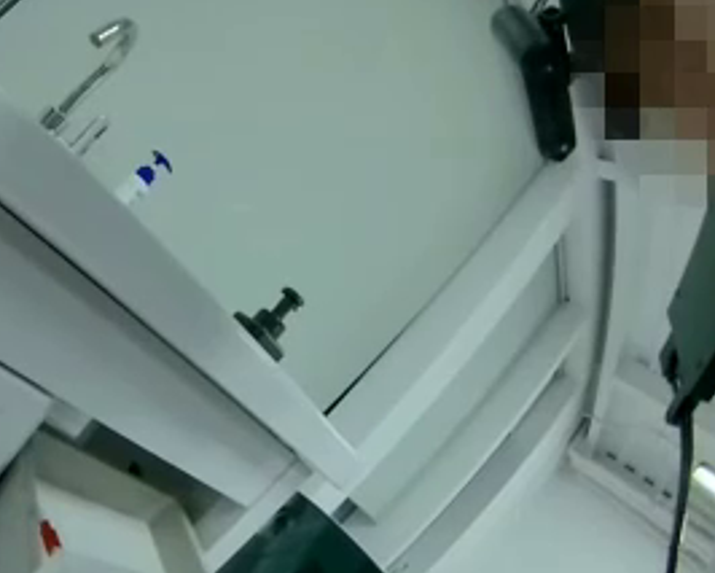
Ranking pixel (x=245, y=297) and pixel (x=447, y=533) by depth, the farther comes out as pixel (x=447, y=533).
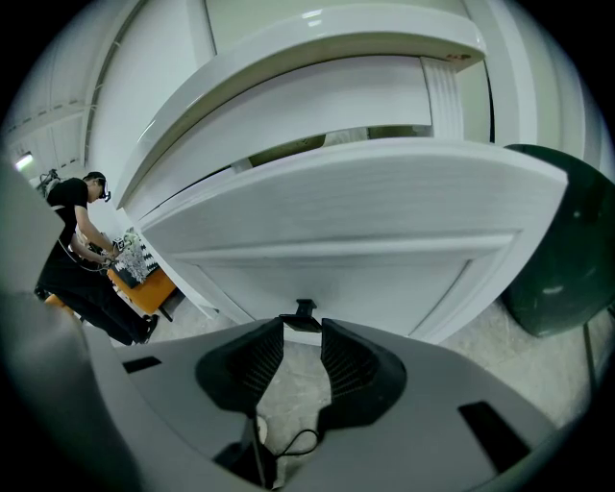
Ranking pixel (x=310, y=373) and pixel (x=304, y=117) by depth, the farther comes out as pixel (x=310, y=373).
